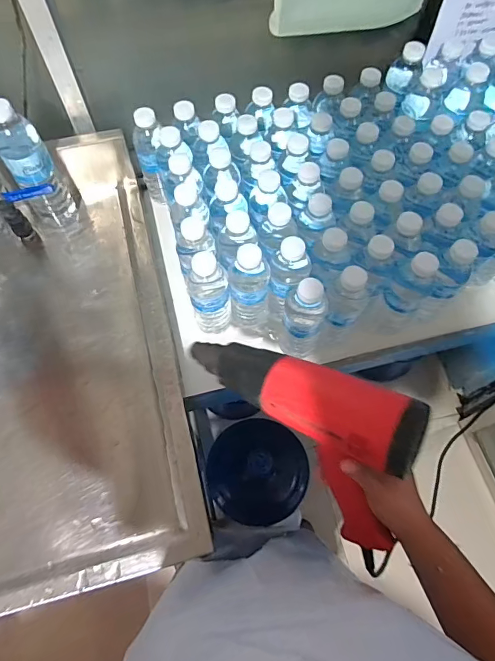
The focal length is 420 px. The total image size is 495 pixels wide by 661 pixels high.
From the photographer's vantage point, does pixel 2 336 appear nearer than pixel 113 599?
Yes

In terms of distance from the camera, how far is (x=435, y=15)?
0.654 metres

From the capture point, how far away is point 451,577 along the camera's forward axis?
40.8 cm

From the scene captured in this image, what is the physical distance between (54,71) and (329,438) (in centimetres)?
60.7

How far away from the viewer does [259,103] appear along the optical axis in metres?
0.666

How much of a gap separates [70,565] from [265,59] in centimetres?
85.6

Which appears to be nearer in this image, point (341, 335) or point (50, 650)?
point (341, 335)

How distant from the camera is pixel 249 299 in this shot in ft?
1.948

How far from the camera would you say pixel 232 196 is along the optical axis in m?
0.595

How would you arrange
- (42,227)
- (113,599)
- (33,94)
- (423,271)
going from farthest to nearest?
(113,599)
(42,227)
(33,94)
(423,271)

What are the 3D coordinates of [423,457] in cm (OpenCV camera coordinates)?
(58.8, 42.3, 141.3)

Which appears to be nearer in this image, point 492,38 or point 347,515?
point 347,515

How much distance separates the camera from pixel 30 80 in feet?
2.019

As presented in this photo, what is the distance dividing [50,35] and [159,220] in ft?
0.999

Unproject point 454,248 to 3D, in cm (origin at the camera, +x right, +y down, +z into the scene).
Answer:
(26.7, -10.6, 54.5)

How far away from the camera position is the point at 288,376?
42.4 cm

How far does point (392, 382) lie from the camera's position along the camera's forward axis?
154.5cm

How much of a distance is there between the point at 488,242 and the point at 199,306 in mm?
402

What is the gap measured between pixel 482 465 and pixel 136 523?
4.167 feet

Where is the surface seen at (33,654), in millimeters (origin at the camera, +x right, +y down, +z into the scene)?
(-609, 922, 1207)

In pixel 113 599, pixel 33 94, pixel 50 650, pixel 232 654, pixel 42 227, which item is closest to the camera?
pixel 232 654

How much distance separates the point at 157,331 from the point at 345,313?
0.275m

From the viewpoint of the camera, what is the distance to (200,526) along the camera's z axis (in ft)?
1.719
